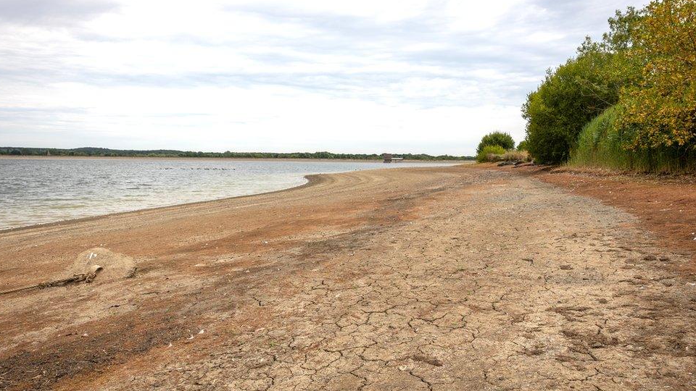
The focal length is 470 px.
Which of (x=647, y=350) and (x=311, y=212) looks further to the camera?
(x=311, y=212)

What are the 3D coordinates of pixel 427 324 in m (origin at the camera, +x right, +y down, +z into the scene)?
(0.76, 1.25, 4.51)

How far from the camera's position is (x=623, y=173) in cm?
1995

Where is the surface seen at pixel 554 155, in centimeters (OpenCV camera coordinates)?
(1464, -285, 3326)

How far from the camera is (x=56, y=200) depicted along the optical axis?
24.9m

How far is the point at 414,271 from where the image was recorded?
6.48 m

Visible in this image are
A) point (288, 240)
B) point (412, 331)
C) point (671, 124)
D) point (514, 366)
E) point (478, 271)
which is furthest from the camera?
point (671, 124)

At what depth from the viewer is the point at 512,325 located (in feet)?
14.3

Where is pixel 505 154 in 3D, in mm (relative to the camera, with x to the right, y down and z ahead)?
(19323, -5016, 57409)

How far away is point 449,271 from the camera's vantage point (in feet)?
20.9

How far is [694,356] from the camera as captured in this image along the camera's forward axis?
3.52 meters

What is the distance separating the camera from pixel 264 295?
19.0 ft

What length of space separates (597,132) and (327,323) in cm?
2289

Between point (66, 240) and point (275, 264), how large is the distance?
7484mm

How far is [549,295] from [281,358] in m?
3.01

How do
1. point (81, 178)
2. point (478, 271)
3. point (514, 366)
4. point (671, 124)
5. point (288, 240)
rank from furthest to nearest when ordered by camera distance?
point (81, 178), point (671, 124), point (288, 240), point (478, 271), point (514, 366)

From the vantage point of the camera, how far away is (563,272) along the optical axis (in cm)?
595

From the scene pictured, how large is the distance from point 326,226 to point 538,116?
83.9 feet

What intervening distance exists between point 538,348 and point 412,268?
287cm

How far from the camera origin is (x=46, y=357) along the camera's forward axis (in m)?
4.47

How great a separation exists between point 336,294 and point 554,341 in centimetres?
251

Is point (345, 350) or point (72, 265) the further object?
point (72, 265)

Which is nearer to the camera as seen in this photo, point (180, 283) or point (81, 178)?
point (180, 283)
